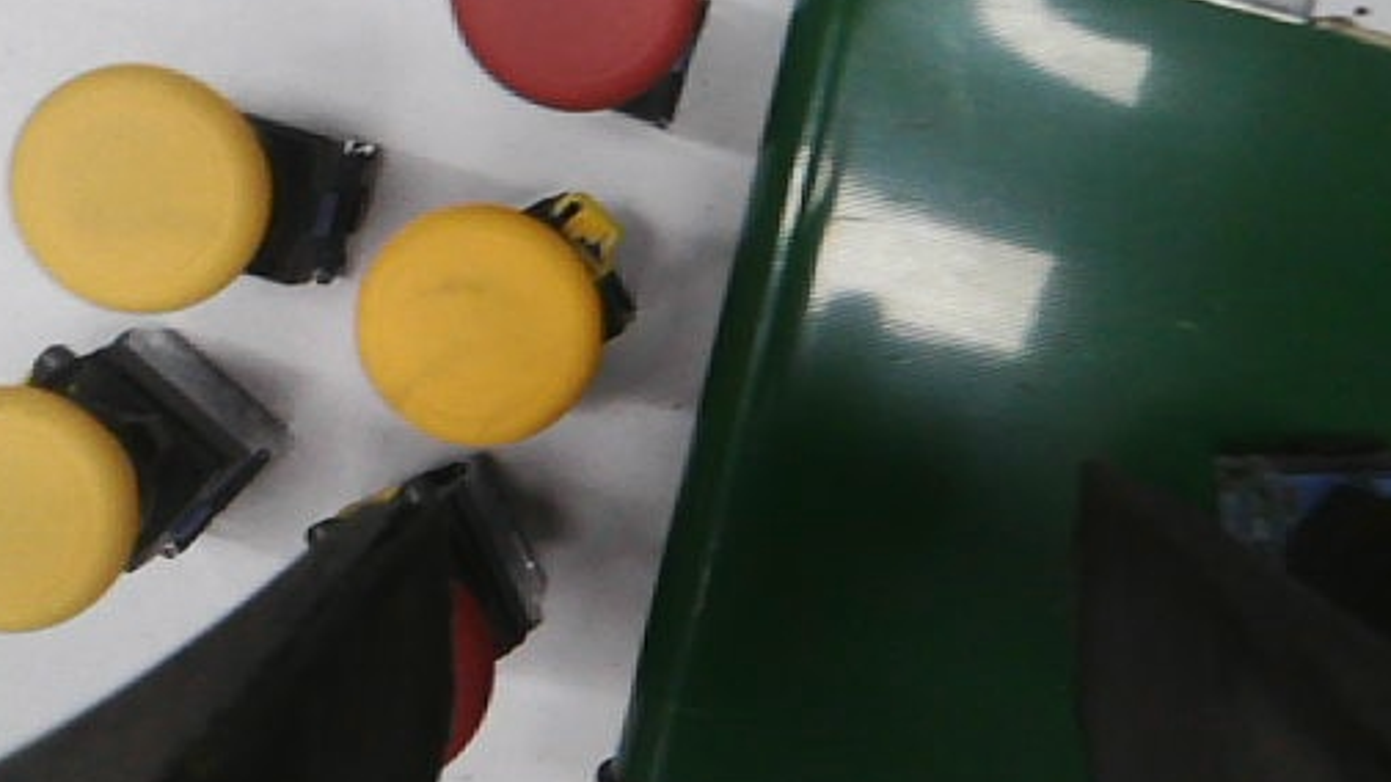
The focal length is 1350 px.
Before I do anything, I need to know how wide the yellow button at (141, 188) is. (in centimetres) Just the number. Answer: 3.7
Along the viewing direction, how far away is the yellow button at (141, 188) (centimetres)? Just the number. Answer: 20.5
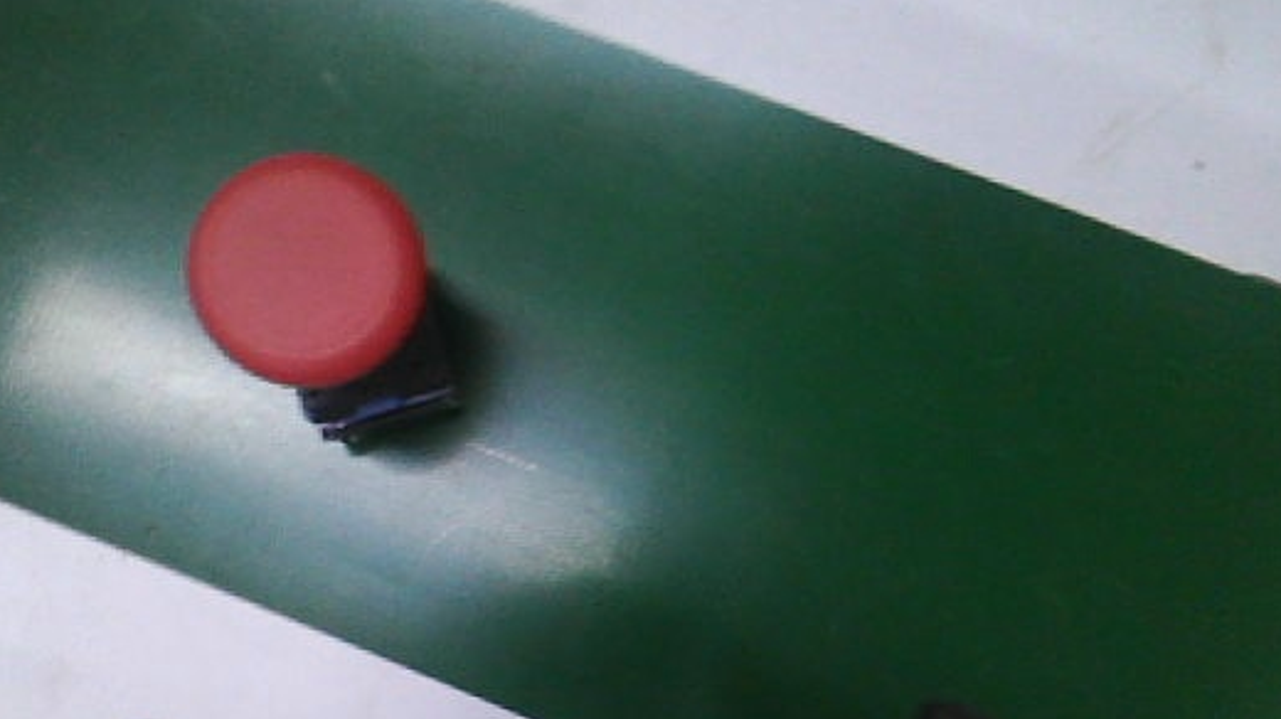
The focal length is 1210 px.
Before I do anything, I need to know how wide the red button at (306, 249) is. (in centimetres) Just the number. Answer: 3.4
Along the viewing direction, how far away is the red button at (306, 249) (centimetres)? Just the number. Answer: 17.2
